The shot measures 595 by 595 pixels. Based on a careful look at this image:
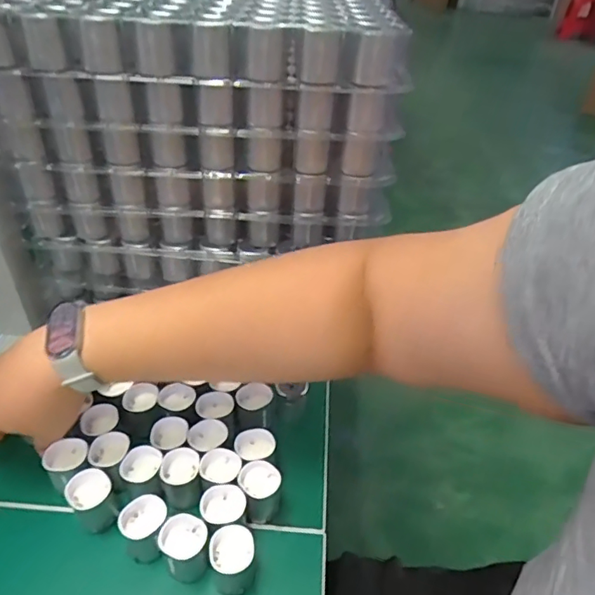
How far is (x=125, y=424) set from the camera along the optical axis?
0.400 metres

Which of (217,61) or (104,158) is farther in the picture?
(104,158)

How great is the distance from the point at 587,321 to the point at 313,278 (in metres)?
0.174

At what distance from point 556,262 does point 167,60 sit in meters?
0.303

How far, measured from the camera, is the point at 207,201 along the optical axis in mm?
447

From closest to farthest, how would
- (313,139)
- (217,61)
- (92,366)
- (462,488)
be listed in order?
(92,366)
(217,61)
(313,139)
(462,488)

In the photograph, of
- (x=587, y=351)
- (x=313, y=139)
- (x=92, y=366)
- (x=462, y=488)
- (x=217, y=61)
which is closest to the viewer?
(x=587, y=351)

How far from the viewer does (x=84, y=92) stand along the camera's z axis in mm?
393

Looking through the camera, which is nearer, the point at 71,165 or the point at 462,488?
the point at 71,165

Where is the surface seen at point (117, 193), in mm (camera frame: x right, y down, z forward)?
(-157, -90, 440)

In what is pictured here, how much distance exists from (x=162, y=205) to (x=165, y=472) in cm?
22.3

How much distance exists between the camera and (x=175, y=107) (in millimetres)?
401

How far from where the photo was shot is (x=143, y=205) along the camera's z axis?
0.441m

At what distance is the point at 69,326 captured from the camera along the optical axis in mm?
324

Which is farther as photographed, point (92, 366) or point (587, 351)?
point (92, 366)

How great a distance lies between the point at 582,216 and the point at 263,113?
27.2 cm

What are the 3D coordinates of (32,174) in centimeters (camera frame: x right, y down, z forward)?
(-22.4, -10.4, 42.7)

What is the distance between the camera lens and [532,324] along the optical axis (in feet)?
0.691

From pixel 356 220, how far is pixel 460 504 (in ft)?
3.367

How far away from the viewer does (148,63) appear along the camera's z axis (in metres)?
0.368

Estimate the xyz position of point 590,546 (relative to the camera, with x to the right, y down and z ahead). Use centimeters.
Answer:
(10.3, 8.8, 17.7)

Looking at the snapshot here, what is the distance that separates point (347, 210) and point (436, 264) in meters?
0.171

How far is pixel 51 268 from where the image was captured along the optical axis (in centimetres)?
47.8
